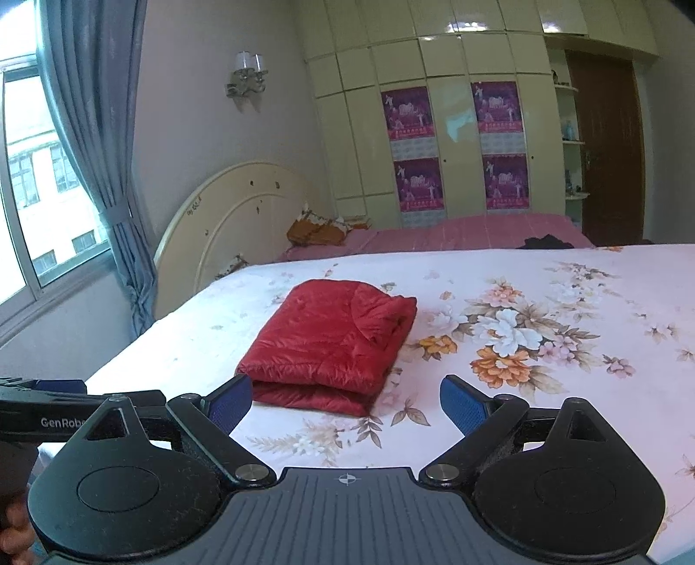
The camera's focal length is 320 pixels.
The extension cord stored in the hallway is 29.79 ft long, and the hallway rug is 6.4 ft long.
Query: Who's closer to the camera, the jacket at (330, 343) or the point at (213, 297)?
Result: the jacket at (330, 343)
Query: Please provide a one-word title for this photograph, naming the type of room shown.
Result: Bedroom
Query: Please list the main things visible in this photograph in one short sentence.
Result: The photograph shows a folded red quilted item on a floral sheet, a window, a wall lamp, tall cabinets, a brown door and a black gripper.
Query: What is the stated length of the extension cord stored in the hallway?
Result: 29.79 ft
Query: Compute the norm of the vector from the jacket at (330, 343) to the point at (213, 297). [meters]
Result: about 0.57 m
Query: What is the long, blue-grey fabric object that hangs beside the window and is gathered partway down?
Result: A curtain
Query: What is the distance between the camera and the point at (364, 248) in meters?
Result: about 2.01 m
